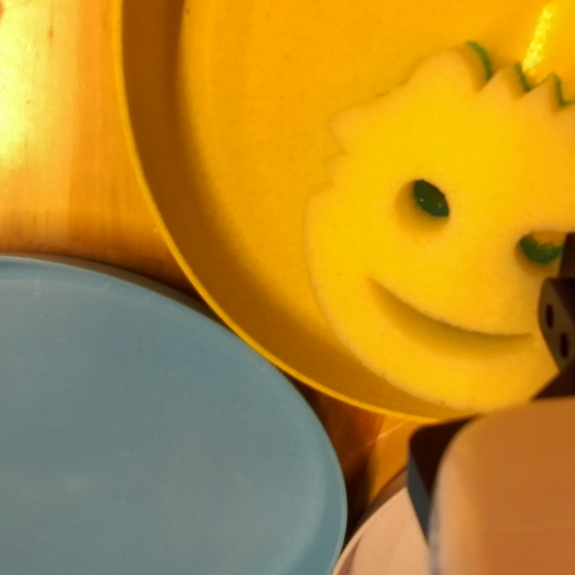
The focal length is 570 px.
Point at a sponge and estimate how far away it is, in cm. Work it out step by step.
Position in the image: (481, 168)
Opposite edges: (364, 363), (558, 79)
Apparent span = √((558 − 364)² + (363 − 79)²) = 344 px
True span ≈ 9.7 cm
Depth = focal length × true span / apparent span = 570 × 9.7 / 344 = 16.1 cm
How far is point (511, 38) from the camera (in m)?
0.187
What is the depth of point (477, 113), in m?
0.144
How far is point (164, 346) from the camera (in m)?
0.232
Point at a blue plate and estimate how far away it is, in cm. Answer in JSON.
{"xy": [94, 444], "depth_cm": 25.4}
